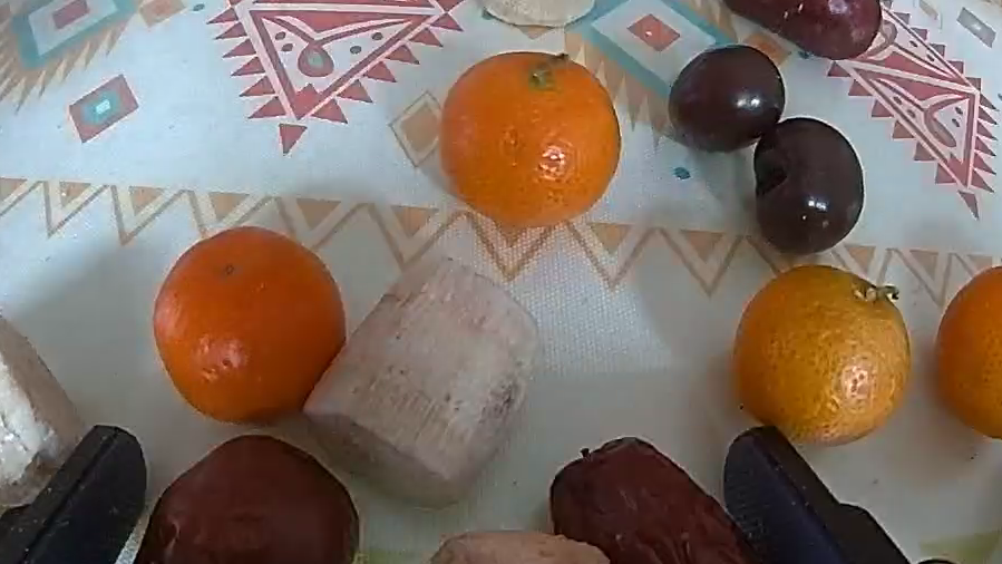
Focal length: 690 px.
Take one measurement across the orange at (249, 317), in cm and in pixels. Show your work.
Actual size ≈ 3.1 cm
Edges: (191, 404), (299, 244)
Size in pixels = √((299 − 191)² + (404 − 244)²) = 193 px
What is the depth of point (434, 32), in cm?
18.4
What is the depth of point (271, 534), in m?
0.082
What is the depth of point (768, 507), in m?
0.088
